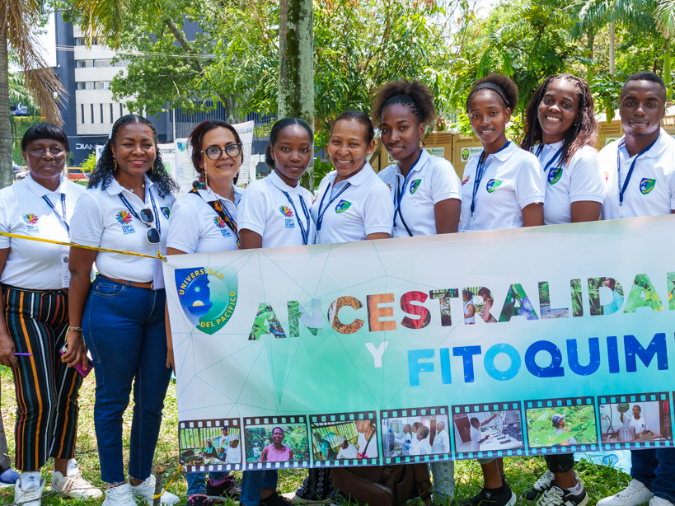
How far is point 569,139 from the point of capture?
3.48m

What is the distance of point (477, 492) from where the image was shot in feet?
13.0

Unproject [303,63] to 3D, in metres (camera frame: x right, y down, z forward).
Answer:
(-0.23, -1.32, 5.85)

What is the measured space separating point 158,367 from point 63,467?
36.0 inches

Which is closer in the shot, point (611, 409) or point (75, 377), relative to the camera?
point (611, 409)

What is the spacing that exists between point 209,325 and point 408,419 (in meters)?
0.90

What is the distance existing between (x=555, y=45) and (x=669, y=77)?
22.1 feet

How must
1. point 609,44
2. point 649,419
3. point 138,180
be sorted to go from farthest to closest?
1. point 609,44
2. point 138,180
3. point 649,419

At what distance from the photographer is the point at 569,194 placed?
3414 millimetres

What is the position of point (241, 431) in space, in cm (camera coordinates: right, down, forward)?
(-39, 73, 346)

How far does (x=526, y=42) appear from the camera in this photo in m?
17.4

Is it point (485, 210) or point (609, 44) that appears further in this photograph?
point (609, 44)

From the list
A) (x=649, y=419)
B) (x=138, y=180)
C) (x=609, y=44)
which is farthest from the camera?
(x=609, y=44)

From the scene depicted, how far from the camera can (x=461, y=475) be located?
14.1 feet

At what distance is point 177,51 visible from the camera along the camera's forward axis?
32.4 meters

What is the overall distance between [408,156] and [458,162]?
1199 centimetres

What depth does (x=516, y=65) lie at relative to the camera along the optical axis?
17.2 metres

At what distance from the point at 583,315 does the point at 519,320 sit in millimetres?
245

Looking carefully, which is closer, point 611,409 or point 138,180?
point 611,409

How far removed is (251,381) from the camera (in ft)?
11.3

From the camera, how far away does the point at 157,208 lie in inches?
150

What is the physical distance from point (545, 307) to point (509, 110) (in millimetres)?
902

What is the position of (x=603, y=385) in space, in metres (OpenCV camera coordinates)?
(1.04, 0.51, 3.20)
